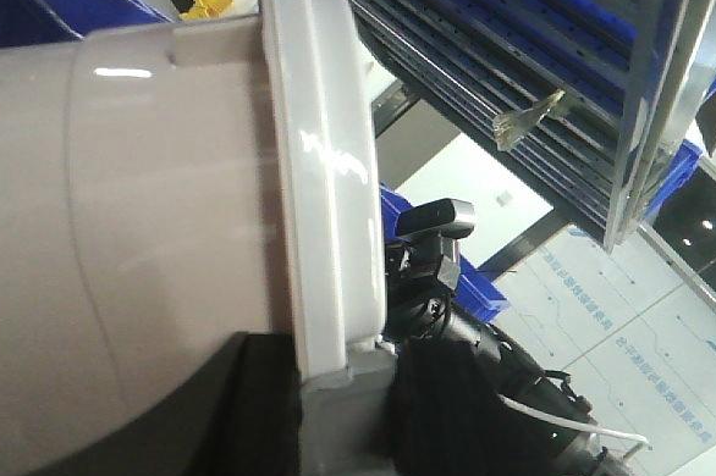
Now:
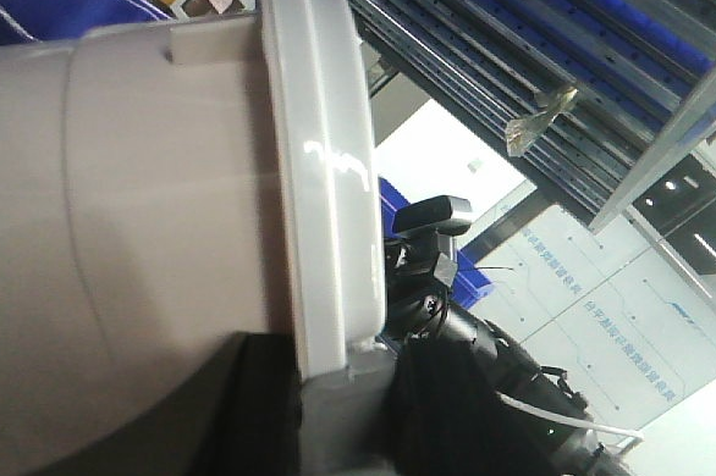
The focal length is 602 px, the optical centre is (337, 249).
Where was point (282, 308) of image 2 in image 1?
moved
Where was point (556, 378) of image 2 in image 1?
[559, 382]
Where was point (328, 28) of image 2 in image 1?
moved
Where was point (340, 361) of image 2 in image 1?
moved
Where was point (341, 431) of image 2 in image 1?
moved
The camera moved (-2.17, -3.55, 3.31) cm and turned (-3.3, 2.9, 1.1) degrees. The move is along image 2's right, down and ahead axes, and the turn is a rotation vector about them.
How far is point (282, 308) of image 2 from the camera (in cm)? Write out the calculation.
Same point in image 1: it moved, so can't triangulate
Depth by eye ≈ 10.7 cm
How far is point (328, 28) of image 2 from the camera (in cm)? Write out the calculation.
Same point in image 1: it moved, so can't triangulate
Depth by eye ≈ 9.8 cm
